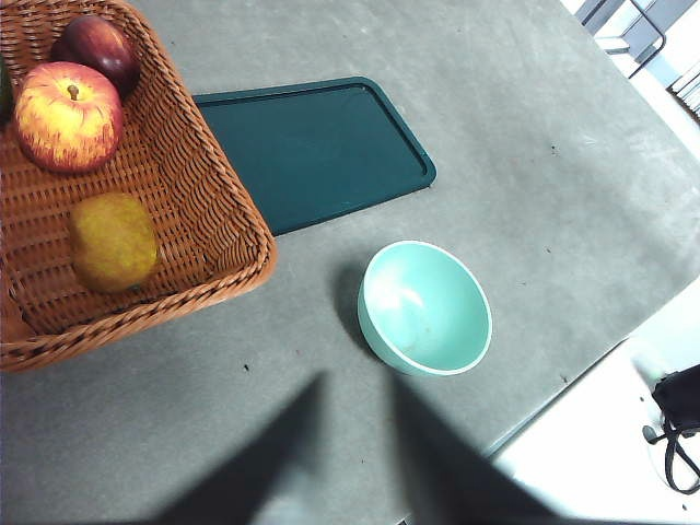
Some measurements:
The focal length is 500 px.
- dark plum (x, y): column 98, row 48
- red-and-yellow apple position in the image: column 68, row 115
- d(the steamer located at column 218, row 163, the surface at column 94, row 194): can't see any steamer
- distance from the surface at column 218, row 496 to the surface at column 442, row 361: 0.363m
